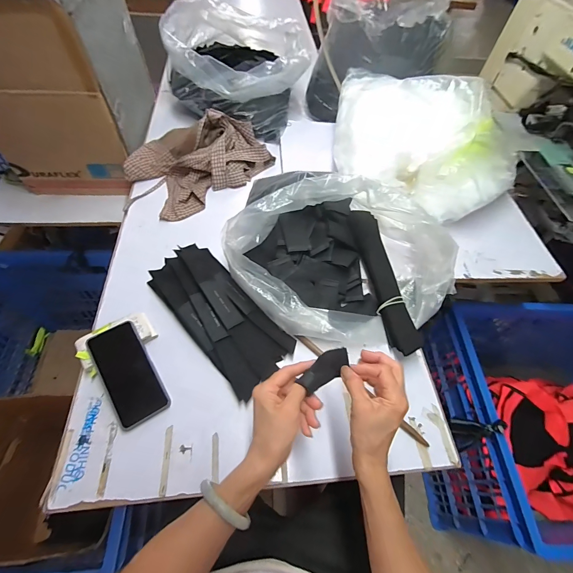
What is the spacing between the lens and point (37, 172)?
77.9 centimetres

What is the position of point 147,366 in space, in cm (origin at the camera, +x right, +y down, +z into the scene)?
(-23.8, 13.7, 52.6)

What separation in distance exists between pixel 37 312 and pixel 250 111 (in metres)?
1.043

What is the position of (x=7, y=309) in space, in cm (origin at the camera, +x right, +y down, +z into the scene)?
(-94.5, 7.6, 104.1)

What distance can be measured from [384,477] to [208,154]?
0.759m

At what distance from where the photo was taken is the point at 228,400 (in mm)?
510

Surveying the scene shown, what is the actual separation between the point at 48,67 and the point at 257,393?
0.753 meters

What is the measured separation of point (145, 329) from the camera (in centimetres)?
55.4

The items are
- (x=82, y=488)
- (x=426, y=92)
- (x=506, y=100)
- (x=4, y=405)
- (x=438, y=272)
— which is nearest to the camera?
(x=82, y=488)

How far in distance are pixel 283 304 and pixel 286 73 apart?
697mm

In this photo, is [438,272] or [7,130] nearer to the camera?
[438,272]

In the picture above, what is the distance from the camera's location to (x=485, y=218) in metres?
0.789

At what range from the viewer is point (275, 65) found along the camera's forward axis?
82.9cm

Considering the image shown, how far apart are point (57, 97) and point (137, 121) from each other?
21.8 cm

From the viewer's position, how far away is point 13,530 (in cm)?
84.2

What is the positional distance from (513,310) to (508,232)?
0.498 m

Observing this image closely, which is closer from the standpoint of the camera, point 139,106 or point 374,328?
point 374,328

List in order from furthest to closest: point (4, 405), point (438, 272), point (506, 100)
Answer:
1. point (506, 100)
2. point (4, 405)
3. point (438, 272)

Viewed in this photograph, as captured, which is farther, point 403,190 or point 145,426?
point 403,190

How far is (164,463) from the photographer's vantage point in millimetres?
460

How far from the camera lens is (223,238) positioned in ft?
1.872

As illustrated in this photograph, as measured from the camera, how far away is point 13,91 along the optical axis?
627mm

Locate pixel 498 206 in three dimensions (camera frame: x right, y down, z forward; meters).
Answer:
(0.547, -0.206, 0.796)
